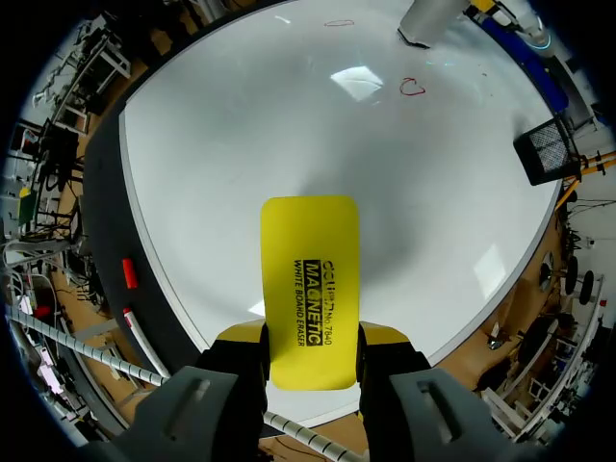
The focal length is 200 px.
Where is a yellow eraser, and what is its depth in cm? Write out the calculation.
Location: (309, 233)
Opposite edges: (264, 293), (358, 293)
Size in the image = 358 - 264 = 94 px
Real size: about 4.3 cm
Depth = focal length * real size / size in the image = 200 * 4.3 / 94 = 9.1 cm
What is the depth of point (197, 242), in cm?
17.4
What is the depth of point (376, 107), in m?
0.168
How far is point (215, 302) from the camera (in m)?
0.172
